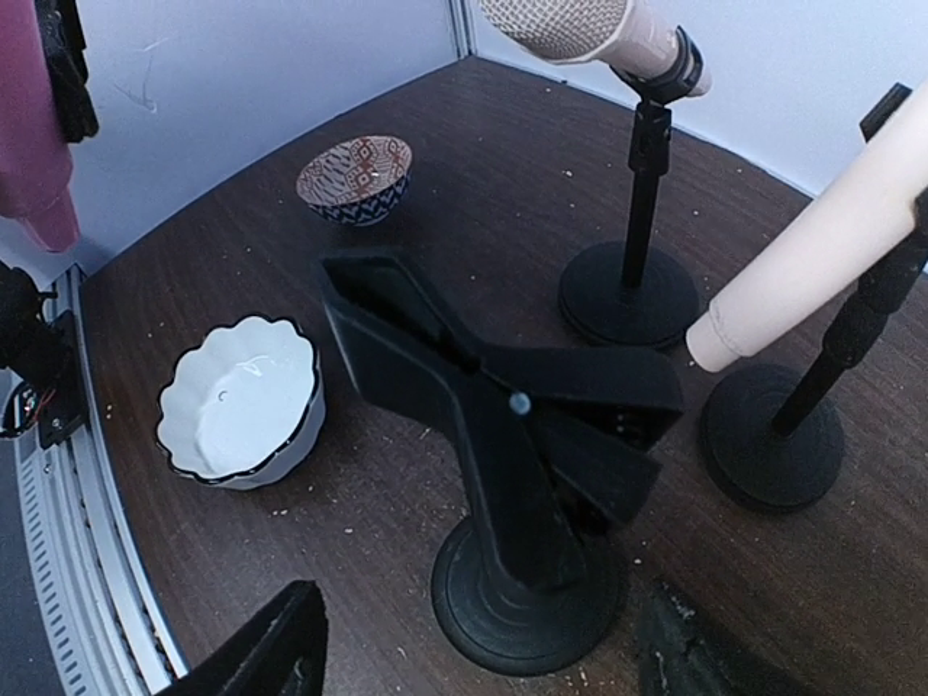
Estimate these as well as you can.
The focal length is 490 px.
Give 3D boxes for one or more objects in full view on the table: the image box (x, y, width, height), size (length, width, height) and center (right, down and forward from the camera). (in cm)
1. white scalloped bowl: [157, 316, 168, 174], [13.9, 13.2, 4.4], [-16.1, 4.3, 34.1] cm

